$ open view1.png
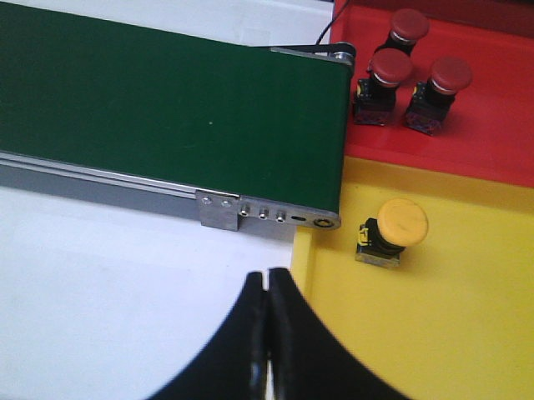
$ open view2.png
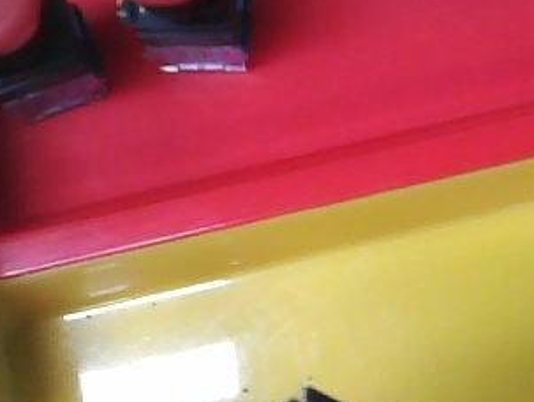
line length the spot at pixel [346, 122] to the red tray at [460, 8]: 5.8 centimeters
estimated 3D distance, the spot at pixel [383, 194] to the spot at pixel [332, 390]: 7.0 centimeters
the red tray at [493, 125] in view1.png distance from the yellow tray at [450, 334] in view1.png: 23.2 centimeters
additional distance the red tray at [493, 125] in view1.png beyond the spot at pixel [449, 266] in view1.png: 7.5 centimeters
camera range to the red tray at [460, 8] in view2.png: 31.5 centimeters
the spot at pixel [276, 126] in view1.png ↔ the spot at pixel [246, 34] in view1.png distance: 19.3 centimeters
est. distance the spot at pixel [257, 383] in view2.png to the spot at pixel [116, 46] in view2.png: 13.1 centimeters
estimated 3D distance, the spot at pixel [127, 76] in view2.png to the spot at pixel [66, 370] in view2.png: 10.7 centimeters
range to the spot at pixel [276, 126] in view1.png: 33.9 centimeters
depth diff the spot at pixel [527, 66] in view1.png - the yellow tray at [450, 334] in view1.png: 14.4 centimeters
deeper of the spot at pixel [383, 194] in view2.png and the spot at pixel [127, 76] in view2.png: the spot at pixel [127, 76] in view2.png
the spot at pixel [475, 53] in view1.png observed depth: 48.9 centimeters
